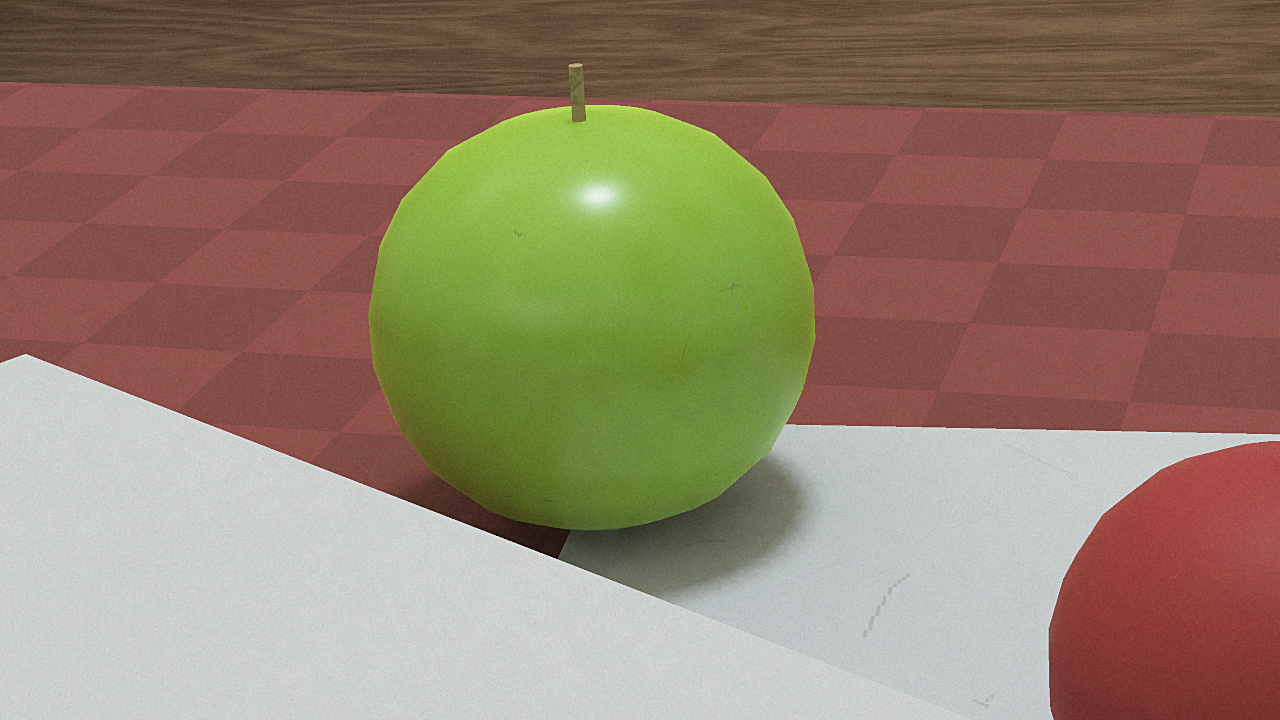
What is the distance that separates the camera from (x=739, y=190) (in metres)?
0.484

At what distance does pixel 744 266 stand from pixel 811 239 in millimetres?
185

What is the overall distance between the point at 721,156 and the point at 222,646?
0.166 m

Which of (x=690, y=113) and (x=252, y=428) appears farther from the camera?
(x=690, y=113)

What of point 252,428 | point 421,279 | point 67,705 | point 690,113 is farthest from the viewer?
point 690,113

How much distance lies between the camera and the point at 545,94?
10.531 feet

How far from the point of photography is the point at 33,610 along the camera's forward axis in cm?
37.1

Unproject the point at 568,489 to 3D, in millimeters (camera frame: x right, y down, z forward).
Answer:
(-13, 23, 478)

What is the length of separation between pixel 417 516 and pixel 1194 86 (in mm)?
2807

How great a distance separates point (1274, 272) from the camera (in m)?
0.621

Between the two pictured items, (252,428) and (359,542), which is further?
(252,428)

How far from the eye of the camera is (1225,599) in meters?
0.355

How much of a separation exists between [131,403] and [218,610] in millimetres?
79

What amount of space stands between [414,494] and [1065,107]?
2669 mm

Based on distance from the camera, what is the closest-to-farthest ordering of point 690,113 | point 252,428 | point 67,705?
point 67,705, point 252,428, point 690,113

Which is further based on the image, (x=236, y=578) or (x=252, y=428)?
(x=252, y=428)

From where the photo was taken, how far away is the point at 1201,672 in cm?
35.4

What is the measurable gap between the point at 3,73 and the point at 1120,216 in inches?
110.01

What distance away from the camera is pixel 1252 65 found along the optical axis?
3.081 metres

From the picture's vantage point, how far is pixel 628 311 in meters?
0.464

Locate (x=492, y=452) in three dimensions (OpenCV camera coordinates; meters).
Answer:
(-0.026, 0.016, 0.477)

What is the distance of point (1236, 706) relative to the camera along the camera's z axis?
0.352 meters

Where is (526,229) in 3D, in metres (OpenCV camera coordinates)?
(-0.020, -0.022, 0.469)
